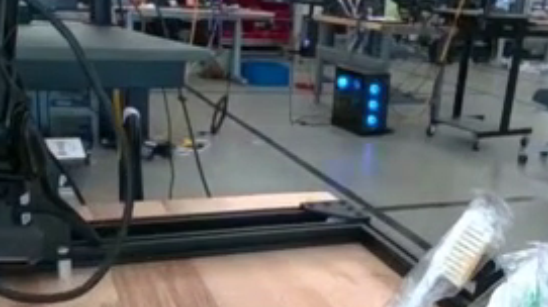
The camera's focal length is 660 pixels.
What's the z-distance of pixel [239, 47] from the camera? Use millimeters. About 6024 mm.
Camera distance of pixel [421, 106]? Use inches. Estimated at 232.6 in.
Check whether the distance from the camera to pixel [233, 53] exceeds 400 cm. Yes
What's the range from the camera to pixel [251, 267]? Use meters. Approximately 0.633 m.
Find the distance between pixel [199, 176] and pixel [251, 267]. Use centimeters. Straight line: 312.7 cm.
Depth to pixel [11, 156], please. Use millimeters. 566 mm.
